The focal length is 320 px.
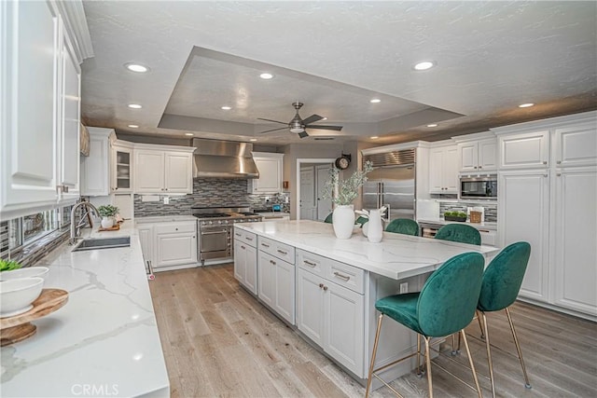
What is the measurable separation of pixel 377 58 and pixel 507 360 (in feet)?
8.30

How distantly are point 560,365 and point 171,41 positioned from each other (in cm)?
362

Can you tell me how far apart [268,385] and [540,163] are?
12.0ft

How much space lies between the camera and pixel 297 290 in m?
2.82

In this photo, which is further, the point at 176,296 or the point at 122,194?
the point at 122,194

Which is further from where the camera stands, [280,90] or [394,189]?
[394,189]

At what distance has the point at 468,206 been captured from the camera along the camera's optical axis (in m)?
4.92

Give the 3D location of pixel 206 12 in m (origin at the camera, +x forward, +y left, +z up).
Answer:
(1.64, 0.48, 0.97)

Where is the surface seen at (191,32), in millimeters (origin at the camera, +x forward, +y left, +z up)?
(1832, 620, 970)

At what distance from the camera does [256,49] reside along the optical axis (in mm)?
2082

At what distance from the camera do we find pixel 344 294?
221cm

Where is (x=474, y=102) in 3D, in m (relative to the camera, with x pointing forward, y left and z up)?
(3.37, -1.88, 1.04)

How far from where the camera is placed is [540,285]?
3.60 m

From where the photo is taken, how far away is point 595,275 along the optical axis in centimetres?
320

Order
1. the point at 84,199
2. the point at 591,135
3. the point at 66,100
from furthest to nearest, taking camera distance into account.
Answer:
the point at 84,199 > the point at 591,135 > the point at 66,100

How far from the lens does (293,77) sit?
10.5 feet

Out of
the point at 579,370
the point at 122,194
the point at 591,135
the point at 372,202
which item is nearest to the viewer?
the point at 579,370

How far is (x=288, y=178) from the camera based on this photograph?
646 cm

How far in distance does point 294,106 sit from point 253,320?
2.68 m

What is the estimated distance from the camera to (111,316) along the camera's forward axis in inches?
48.5

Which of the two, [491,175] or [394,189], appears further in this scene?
[394,189]

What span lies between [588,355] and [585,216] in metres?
1.43

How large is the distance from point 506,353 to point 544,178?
6.80ft
